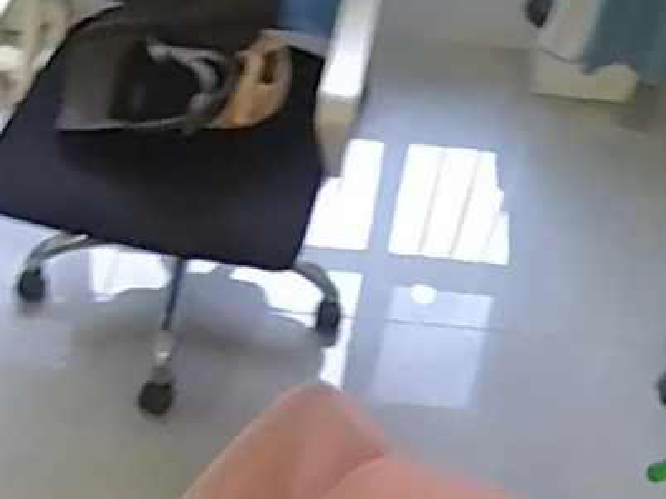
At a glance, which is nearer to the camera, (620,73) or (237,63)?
(237,63)

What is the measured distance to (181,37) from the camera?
137.7 centimetres

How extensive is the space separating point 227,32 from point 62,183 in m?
0.334

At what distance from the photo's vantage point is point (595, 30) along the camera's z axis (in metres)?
1.954

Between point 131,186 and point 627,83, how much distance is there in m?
1.142

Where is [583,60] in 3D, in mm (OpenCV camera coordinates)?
(538, -407, 2025)

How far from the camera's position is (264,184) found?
1444 mm

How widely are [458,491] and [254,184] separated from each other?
42.60 inches

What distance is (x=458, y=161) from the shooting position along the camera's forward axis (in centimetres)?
293.8

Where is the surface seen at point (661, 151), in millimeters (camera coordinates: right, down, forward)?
(742, -224, 2154)

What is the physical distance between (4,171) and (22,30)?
23.6 cm

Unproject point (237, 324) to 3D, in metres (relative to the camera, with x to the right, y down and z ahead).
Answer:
(-0.163, 0.124, 1.648)

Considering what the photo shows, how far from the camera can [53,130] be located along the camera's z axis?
1.390 metres

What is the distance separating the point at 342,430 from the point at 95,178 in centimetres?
105.1

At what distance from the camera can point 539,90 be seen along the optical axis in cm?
210.5

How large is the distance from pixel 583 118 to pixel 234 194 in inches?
40.20

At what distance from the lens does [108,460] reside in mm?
1541

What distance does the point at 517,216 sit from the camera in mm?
2361

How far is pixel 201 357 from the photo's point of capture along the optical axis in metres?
1.610
